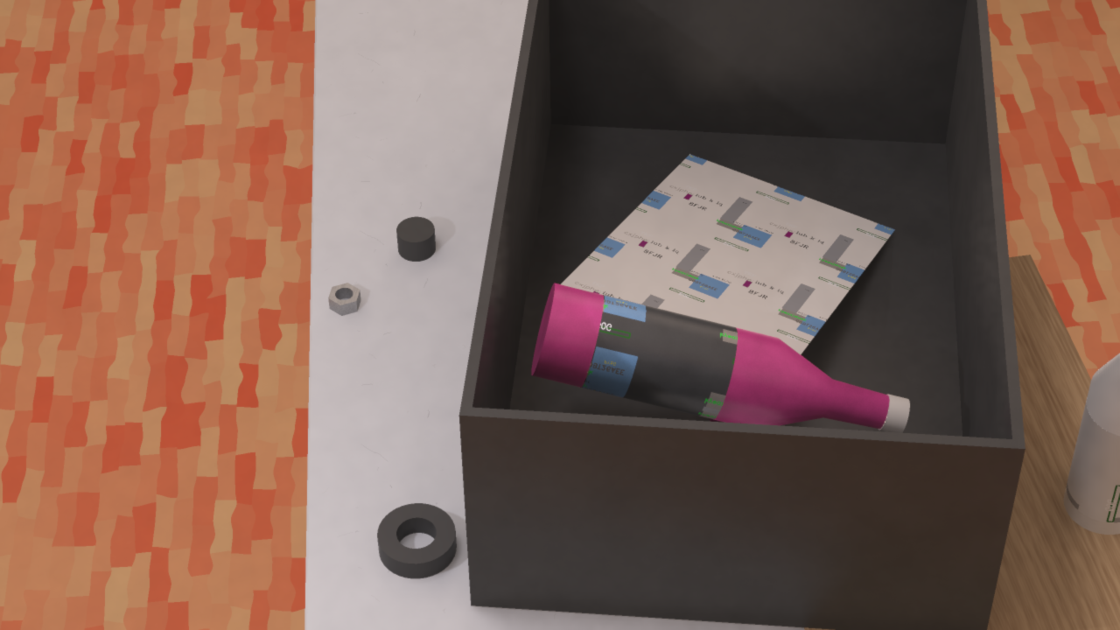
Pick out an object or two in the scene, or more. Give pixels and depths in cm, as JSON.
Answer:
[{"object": "nut", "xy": [343, 294], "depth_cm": 194.1}]

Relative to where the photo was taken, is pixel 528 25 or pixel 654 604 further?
pixel 528 25

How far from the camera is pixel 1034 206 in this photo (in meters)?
3.183

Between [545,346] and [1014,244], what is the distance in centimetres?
159.5

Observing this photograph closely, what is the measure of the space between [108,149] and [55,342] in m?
0.416

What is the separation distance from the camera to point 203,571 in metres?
2.709

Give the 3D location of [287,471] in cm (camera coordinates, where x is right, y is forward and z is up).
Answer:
(-35.7, 282.7, -20.5)

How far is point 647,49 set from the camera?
80.19 inches

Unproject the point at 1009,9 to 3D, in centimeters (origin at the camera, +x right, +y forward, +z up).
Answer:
(73.5, 353.0, 50.0)

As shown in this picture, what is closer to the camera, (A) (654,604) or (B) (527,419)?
(B) (527,419)

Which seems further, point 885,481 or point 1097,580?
point 1097,580

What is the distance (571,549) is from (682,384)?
16.3 centimetres

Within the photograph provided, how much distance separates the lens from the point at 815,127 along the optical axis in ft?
6.839

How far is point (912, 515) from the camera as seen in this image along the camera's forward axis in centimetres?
157.3

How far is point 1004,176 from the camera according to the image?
10.607 feet

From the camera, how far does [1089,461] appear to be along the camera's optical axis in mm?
1698

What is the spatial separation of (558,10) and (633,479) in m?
0.602

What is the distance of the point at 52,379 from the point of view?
2.950 meters
